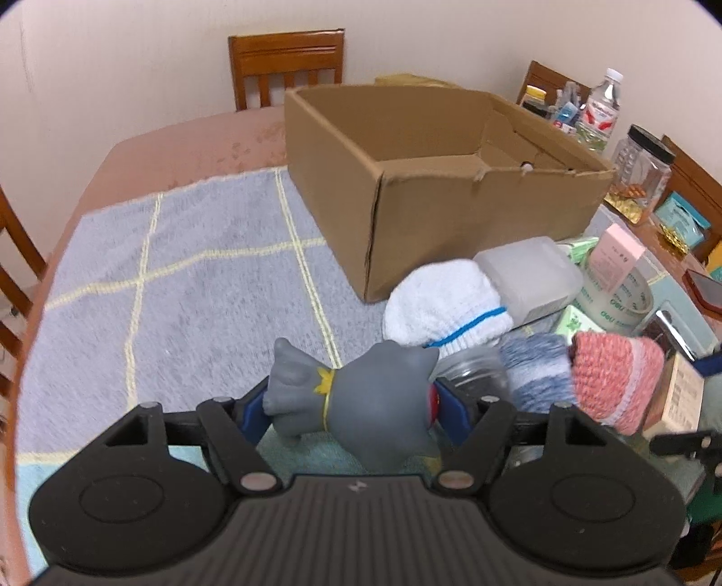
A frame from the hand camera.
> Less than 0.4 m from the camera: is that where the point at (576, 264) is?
Yes.
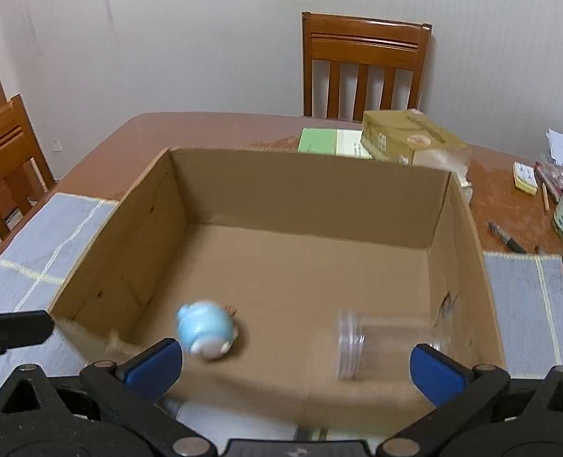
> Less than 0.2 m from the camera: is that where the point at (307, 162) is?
No.
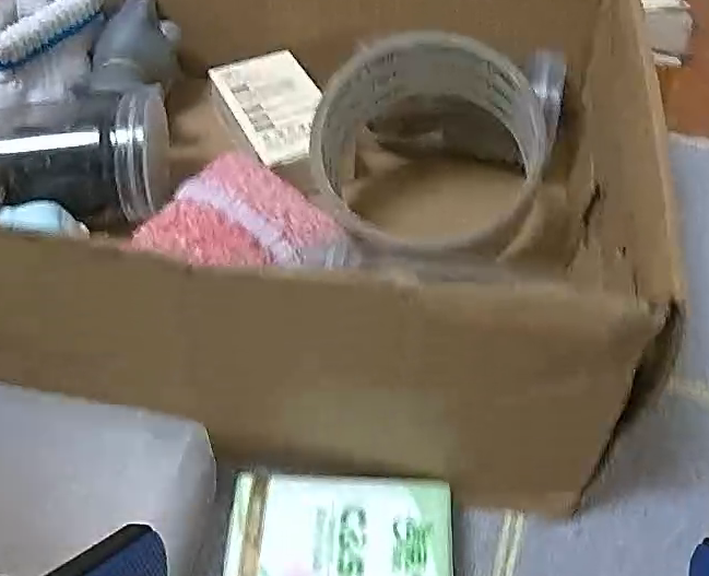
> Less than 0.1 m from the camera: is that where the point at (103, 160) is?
No.
